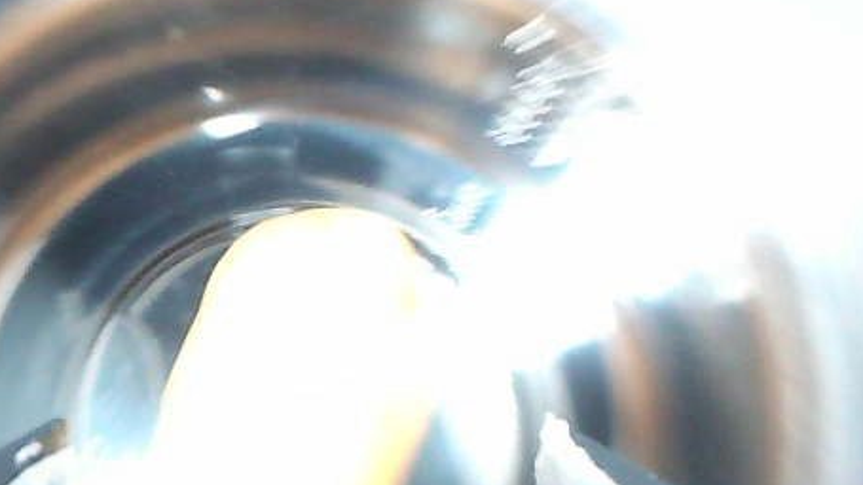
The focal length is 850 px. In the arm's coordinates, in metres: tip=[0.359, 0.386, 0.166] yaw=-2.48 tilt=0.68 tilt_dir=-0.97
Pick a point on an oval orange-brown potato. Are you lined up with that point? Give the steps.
Oval orange-brown potato: pixel (293, 391)
Going straight down, the gripper lands at: (291, 470)
Gap right in the picture ≈ 0.000 m
Gap up in the picture ≈ 0.016 m
Picture right, in the arm's axes = (cos(yaw), sin(yaw)) = (cos(-2.48), sin(-2.48)) = (-0.789, -0.614)
Picture up, in the arm's axes = (-sin(yaw), cos(yaw)) = (0.614, -0.789)
Move = gap right × picture right + gap up × picture up = 0.000 × (-0.789, -0.614) + 0.016 × (0.614, -0.789) = (0.010, -0.013) m
New position = tip + move = (0.359, 0.386) + (0.010, -0.013) = (0.369, 0.373) m
Distance to move = √(0.010² + (-0.013)²) = 0.016 m
Lined up (within 0.02 m)? 0.016 < 0.02, so yes
